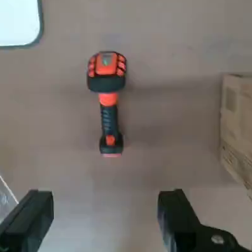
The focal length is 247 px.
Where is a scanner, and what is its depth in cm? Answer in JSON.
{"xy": [105, 101], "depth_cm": 44.2}
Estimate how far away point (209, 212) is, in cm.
59.2
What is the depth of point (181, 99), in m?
0.52
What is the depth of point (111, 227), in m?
0.61
